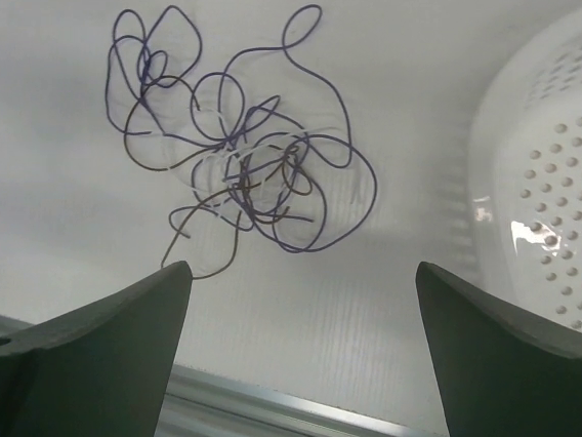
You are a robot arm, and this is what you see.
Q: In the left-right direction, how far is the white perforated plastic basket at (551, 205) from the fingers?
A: 15.3 cm right or so.
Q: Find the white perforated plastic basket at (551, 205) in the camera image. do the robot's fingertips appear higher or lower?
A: In the camera image, the robot's fingertips appear lower than the white perforated plastic basket at (551, 205).
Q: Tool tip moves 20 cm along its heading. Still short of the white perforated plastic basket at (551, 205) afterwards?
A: no
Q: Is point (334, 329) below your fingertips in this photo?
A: Yes.
